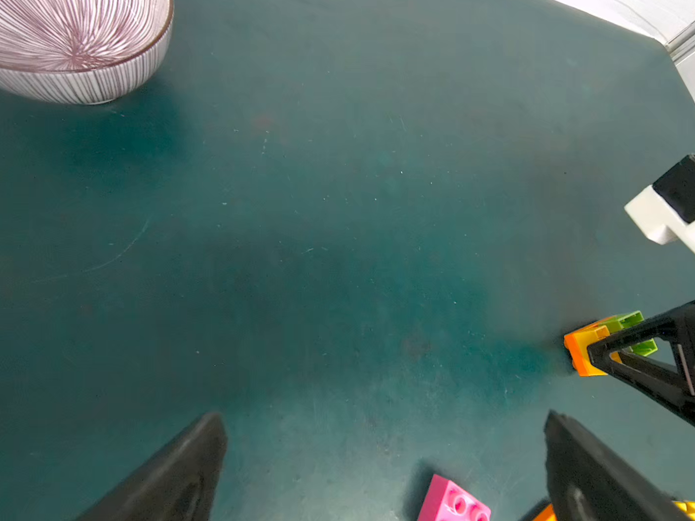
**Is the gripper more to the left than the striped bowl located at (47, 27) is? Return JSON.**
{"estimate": false}

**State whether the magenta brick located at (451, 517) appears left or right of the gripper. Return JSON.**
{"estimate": "right"}

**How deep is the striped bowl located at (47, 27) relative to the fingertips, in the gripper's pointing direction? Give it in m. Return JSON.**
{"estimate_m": 0.172}

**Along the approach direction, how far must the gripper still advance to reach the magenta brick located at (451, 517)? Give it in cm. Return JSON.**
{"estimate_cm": 3.8}

